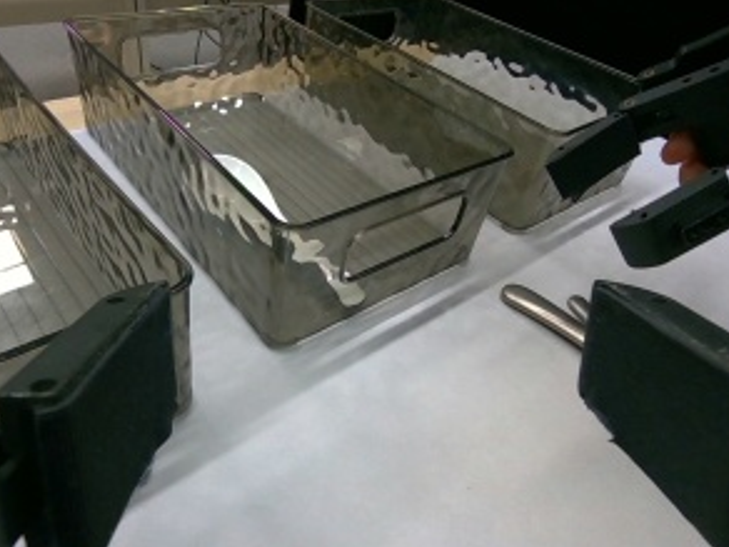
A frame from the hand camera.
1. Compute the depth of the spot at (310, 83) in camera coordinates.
About 41.3 centimeters from the camera.
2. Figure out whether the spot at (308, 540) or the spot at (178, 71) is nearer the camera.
The spot at (308, 540) is closer.
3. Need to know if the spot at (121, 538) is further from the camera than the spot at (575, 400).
no
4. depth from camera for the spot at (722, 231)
Looks like 19.8 centimeters.
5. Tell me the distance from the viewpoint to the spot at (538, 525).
The depth is 22.0 centimeters.
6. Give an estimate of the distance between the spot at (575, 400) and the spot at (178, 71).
Just about 36.3 centimeters.
